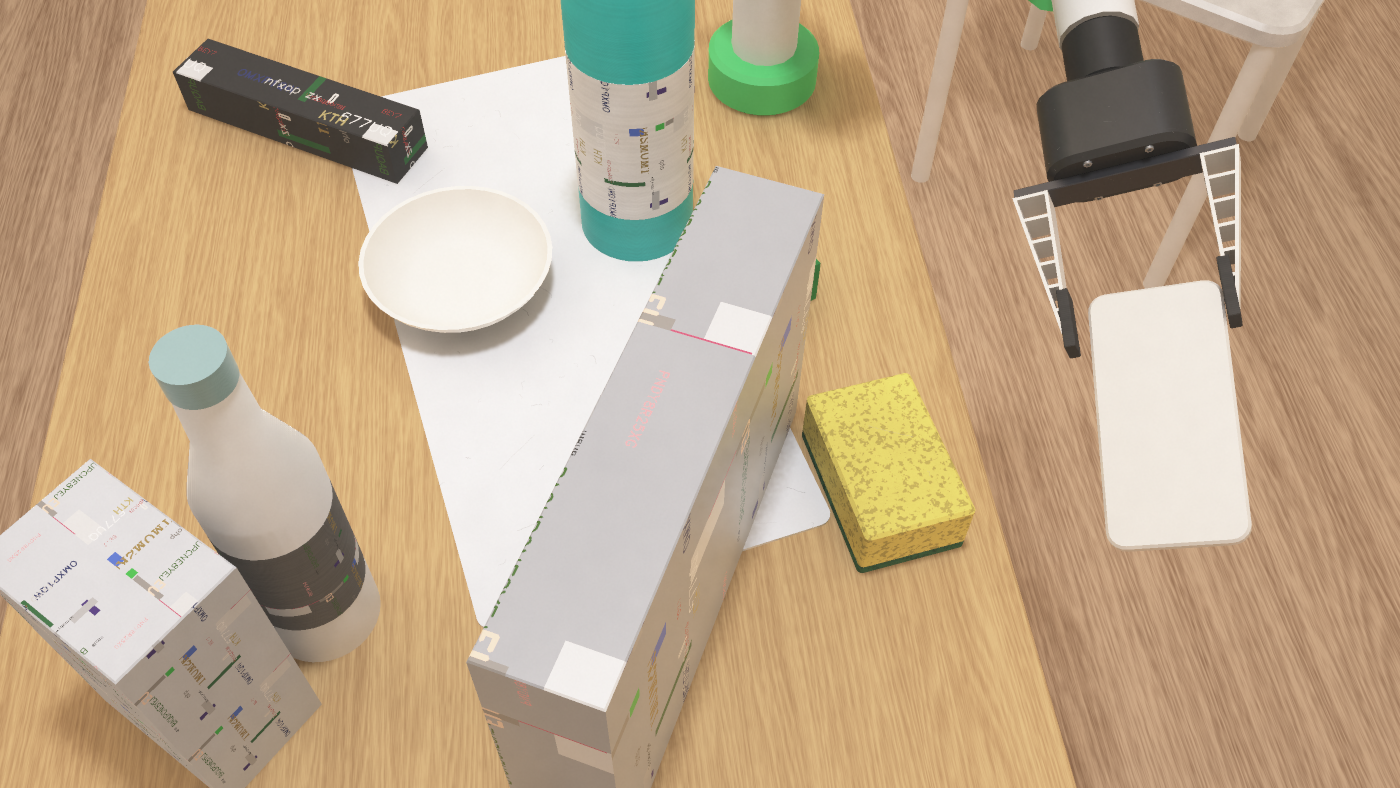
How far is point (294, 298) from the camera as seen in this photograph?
80.7cm

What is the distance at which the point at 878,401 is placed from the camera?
0.715 m

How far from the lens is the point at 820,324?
2.623 feet

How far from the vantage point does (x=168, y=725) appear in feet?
1.765

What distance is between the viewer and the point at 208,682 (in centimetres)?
54.8

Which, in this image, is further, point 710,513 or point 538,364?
point 538,364

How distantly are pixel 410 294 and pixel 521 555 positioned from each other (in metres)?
0.358

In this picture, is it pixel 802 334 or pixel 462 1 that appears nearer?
pixel 802 334

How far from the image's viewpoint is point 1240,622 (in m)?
1.480

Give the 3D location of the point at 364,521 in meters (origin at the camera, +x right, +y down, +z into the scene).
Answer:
(-0.192, 0.073, 0.712)

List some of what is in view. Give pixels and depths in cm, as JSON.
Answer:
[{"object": "sponge", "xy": [886, 472], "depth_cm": 68.7}, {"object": "box", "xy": [302, 110], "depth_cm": 85.4}]

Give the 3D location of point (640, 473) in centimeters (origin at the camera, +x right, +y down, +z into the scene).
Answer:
(-2.4, 3.3, 51.0)

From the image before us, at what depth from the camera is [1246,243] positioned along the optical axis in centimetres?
183.5

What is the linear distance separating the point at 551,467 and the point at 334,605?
0.516 feet

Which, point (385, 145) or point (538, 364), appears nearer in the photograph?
point (538, 364)

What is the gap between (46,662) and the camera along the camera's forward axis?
660mm

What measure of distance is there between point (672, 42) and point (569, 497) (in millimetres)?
306

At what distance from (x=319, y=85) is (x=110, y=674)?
1.635 ft
